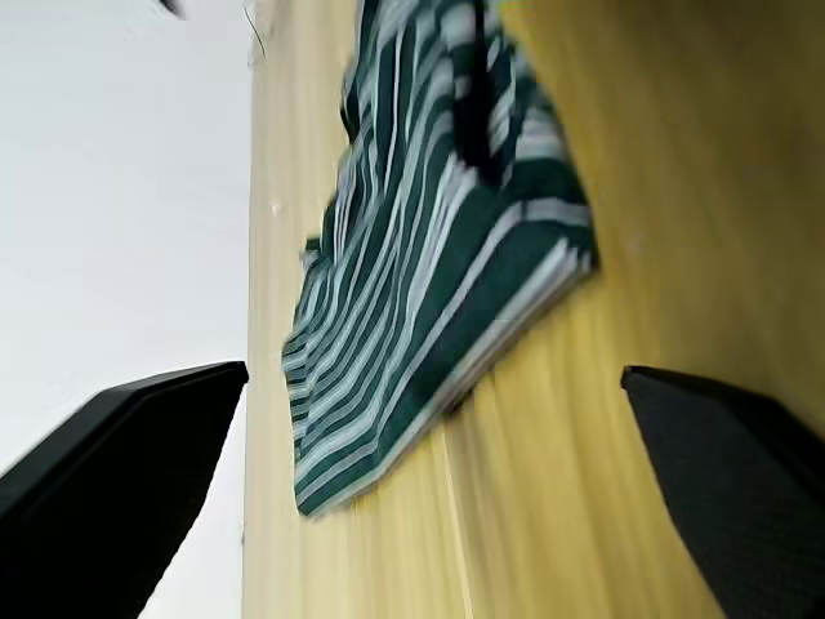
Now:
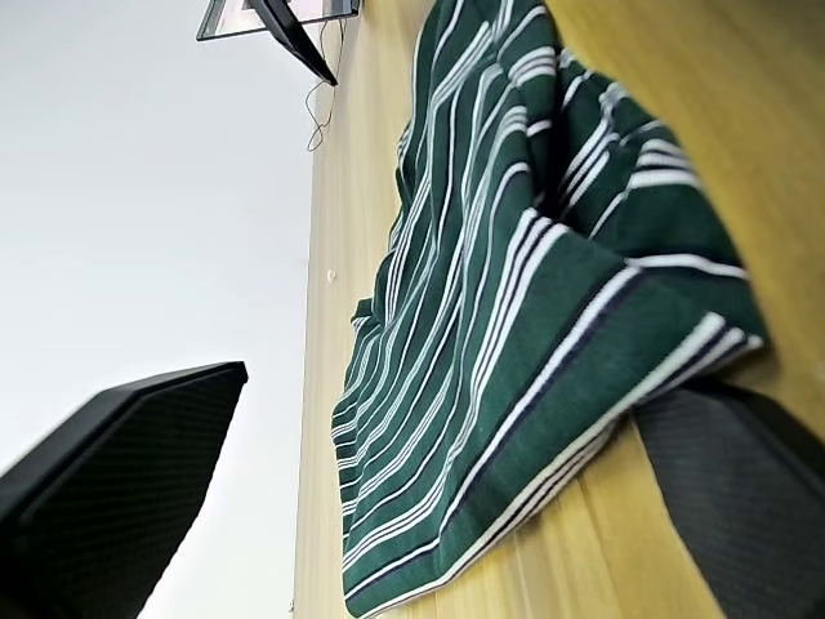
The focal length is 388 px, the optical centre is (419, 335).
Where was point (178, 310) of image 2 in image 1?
[144, 242]
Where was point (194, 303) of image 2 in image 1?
[160, 236]
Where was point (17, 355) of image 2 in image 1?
out of view
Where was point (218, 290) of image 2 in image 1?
[185, 224]
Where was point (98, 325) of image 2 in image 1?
[59, 256]
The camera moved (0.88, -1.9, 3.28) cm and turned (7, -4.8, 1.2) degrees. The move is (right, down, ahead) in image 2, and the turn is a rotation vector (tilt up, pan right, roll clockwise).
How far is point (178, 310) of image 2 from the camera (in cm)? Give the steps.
Same point in image 1: (144, 242)
Lens distortion: small
With the camera's turn undone = (144, 242) rotated by (-7, 4.8, -1.2) degrees = (194, 299)
Disparity in x = 194 − 178 = 16 px
Pixels from centre = 194 − 419 = -225 px
Depth = (focal length × move right − pixels from centre × move ahead) / disparity = (388 × 0.88 − (-225) × 3.28) / 16 = (341.44 − (-738)) / 16 = 1079.44 / 16 = 67.5 cm
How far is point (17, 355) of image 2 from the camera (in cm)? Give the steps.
Same point in image 1: out of view, so can't triangulate
Depth by eye ≈ 63.2 cm
